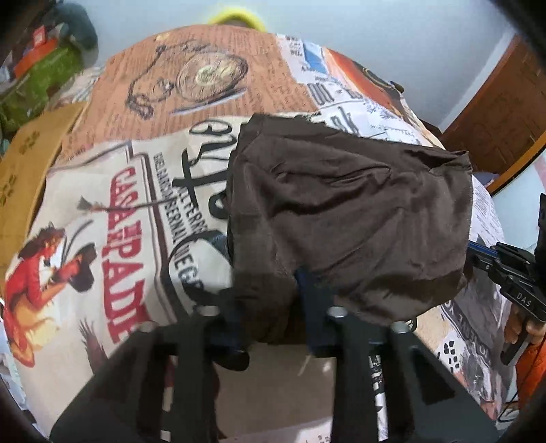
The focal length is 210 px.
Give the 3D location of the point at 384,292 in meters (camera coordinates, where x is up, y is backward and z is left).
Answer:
(-0.050, -0.125, -0.076)

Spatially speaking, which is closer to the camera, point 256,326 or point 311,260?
point 256,326

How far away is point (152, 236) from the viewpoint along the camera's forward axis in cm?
15.3

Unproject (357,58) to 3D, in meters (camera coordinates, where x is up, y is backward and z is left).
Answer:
(1.084, -1.016, -0.556)

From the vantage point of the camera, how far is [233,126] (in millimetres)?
233

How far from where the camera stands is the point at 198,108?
273 millimetres

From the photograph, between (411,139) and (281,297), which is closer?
(281,297)

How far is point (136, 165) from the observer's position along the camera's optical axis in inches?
8.56

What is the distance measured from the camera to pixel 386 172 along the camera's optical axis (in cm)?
15.4

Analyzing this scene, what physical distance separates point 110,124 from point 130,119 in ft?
0.112

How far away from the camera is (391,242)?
0.134 meters

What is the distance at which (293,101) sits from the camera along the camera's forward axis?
0.277 metres

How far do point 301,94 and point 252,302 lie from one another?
309 mm

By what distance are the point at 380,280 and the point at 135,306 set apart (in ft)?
0.525

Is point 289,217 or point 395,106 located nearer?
point 289,217

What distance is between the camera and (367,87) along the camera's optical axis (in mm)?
392

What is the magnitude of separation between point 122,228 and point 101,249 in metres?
0.035

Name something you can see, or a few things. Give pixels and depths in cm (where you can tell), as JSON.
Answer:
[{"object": "wooden door", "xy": [502, 119]}, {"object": "printed tablecloth", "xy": [136, 190], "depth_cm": 19.4}, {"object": "dark brown garment", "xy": [347, 218], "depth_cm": 13.8}]
